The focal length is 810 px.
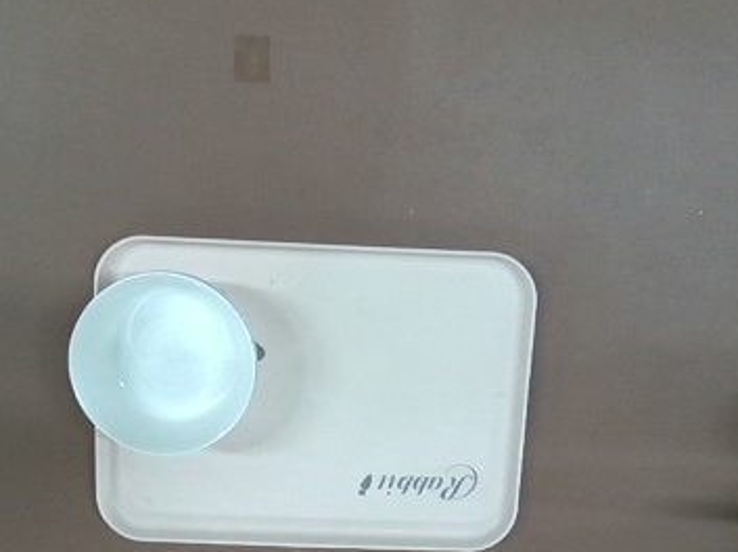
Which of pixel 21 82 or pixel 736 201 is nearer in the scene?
pixel 21 82

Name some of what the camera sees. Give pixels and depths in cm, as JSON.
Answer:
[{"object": "white bowl", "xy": [162, 362], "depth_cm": 54.9}, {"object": "cream tray", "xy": [377, 398], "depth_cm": 57.6}]

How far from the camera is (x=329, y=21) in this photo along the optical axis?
1.822 ft

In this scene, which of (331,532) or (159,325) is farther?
(331,532)

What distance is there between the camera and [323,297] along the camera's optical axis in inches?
22.36

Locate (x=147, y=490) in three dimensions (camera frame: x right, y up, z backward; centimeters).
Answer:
(-16.1, -15.5, -57.0)

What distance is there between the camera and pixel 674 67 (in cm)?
57.3

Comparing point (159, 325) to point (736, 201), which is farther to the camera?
point (736, 201)

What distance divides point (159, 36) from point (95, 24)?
0.043m

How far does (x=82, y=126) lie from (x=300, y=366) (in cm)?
21.9

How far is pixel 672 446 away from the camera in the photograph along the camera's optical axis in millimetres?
595

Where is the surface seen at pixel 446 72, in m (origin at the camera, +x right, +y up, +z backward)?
(0.051, 0.135, -0.563)

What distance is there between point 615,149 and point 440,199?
0.126 meters

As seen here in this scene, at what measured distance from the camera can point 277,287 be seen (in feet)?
1.855

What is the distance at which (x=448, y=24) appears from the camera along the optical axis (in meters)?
0.561

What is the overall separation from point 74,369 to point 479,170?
300mm

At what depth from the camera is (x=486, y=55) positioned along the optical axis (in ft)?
1.850

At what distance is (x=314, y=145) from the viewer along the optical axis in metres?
0.561
